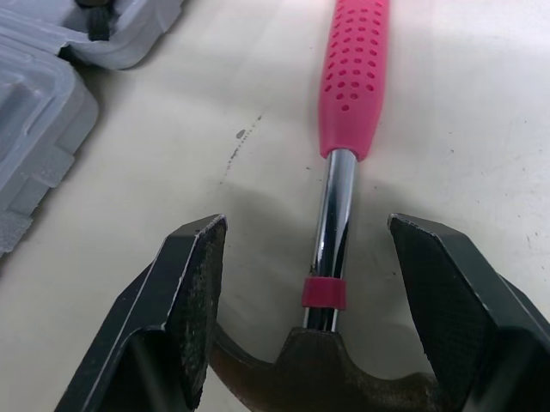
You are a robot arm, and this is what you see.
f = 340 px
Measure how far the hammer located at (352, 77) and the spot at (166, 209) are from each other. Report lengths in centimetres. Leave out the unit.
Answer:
7.8
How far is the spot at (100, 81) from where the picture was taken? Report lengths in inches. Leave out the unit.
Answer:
5.5
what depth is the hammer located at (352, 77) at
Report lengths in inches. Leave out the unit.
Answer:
4.5
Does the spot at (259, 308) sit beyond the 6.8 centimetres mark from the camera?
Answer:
yes
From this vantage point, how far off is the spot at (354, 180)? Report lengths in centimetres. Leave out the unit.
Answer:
10.5
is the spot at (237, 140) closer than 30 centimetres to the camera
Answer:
yes
